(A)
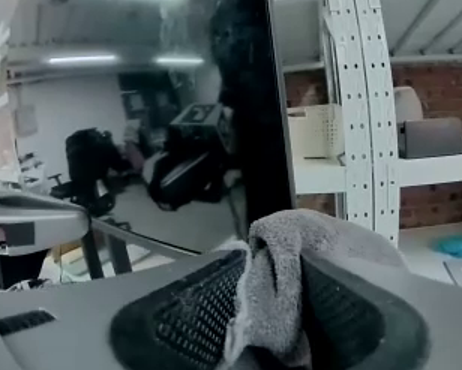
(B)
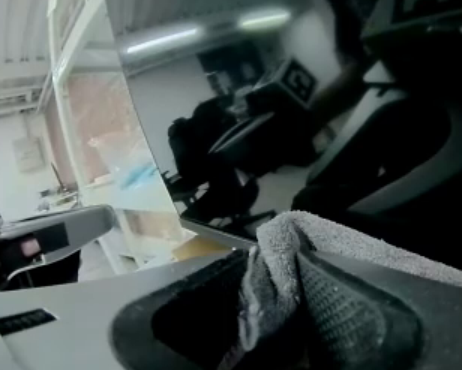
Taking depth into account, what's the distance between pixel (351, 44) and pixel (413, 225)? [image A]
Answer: 104.0 cm
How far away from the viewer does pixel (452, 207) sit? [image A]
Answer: 85.0 cm
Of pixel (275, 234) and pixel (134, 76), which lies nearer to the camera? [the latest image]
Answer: Pixel (275, 234)
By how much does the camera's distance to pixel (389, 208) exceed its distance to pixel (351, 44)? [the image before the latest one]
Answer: 5.9 cm
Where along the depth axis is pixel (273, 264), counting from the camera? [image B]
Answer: 10.0 cm
